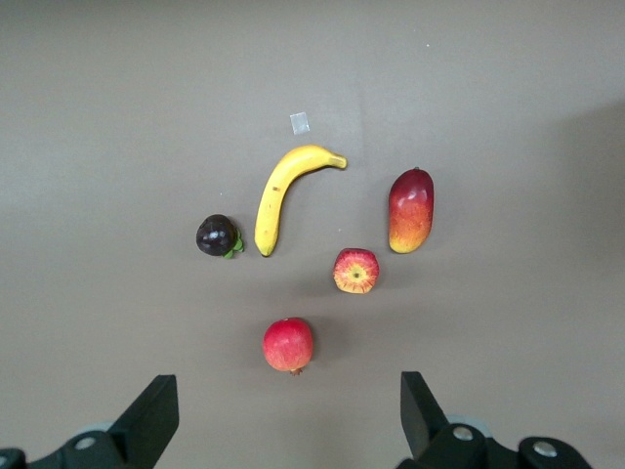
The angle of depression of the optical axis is 81°.
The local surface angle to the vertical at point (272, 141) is 90°.
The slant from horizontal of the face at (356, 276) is 6°.
